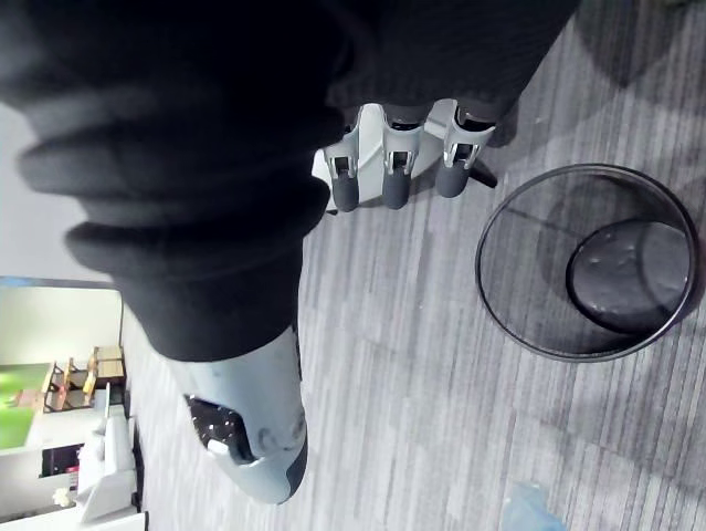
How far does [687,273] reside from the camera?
17.77 inches

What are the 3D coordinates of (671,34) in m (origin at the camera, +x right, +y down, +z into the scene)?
(0.468, -0.339, 0.497)

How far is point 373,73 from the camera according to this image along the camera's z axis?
0.206ft

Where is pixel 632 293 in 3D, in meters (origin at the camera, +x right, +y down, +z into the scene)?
(0.410, 0.042, 0.497)

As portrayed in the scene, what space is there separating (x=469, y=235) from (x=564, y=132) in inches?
9.59

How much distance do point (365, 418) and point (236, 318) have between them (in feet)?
3.22

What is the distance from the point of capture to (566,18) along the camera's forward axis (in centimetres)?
7.7

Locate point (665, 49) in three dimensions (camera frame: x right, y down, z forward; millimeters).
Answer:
(463, -319, 502)

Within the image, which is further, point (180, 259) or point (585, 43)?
point (585, 43)

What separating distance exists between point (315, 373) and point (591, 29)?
112.1cm

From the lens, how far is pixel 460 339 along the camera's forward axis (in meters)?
0.73

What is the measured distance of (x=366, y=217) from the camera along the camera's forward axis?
1.04 m

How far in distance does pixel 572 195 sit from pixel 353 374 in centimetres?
72.2

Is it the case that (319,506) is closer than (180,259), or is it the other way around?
(180,259)

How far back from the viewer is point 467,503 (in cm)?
66.3

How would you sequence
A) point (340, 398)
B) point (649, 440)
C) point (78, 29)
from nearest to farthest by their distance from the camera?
point (78, 29)
point (649, 440)
point (340, 398)

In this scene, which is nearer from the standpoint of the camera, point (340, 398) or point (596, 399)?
point (596, 399)

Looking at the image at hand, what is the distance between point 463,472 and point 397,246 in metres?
0.54

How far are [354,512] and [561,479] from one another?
2.044 feet

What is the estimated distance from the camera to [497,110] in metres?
0.11

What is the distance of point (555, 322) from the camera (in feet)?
1.92

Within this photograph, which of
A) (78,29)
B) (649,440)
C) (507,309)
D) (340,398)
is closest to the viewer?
(78,29)

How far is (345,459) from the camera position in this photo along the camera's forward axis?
99.0 centimetres
